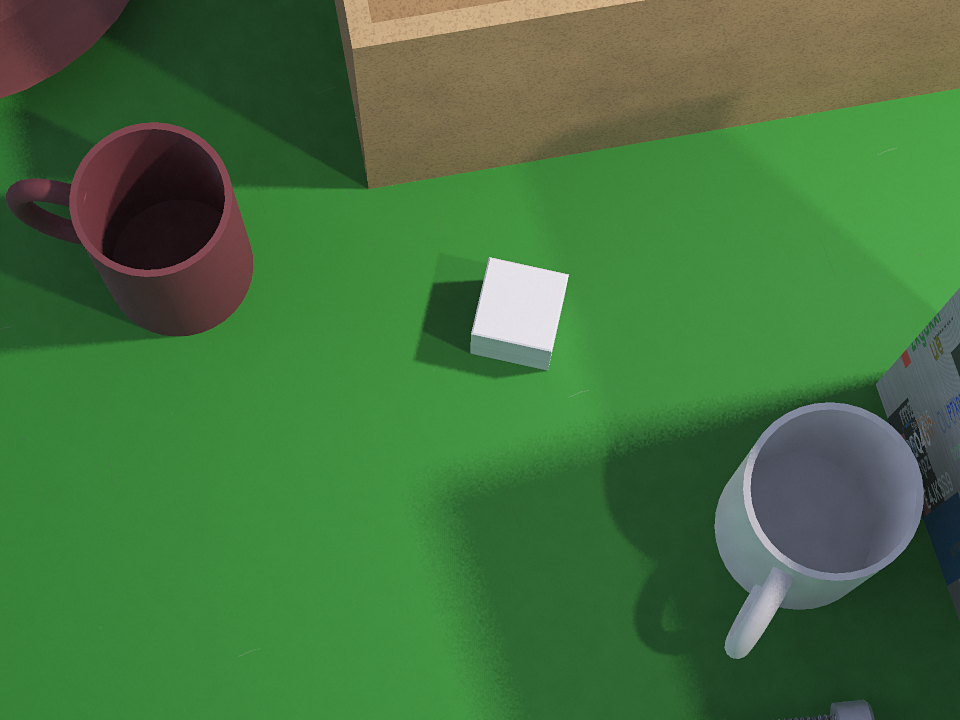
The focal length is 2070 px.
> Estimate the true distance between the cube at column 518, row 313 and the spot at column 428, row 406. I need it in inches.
Around 2.5 in.
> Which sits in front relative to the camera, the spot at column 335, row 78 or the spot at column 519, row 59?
The spot at column 519, row 59.
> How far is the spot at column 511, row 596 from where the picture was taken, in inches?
Around 36.5 in.
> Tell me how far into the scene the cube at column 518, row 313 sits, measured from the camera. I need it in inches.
Around 36.3 in.
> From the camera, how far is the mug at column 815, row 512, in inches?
Around 36.8 in.
